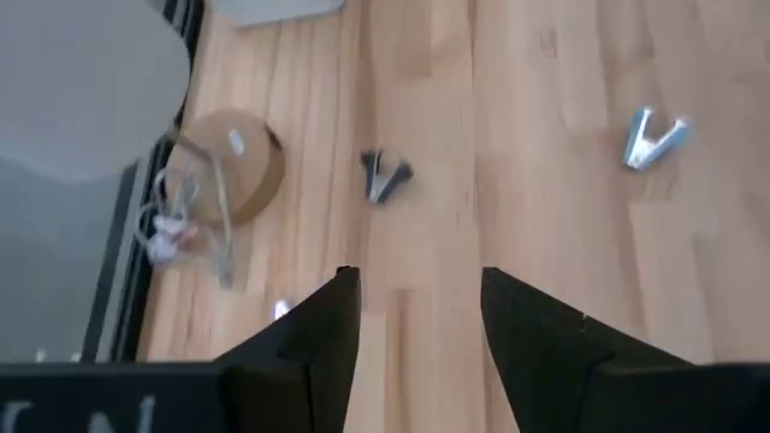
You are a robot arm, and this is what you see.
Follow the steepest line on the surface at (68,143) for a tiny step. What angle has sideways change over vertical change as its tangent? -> about 9 degrees
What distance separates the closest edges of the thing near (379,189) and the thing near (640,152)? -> about 8 inches
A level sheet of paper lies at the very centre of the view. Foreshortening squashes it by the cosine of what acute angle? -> about 22 degrees
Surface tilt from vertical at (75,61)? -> about 6 degrees
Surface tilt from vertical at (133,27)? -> about 4 degrees
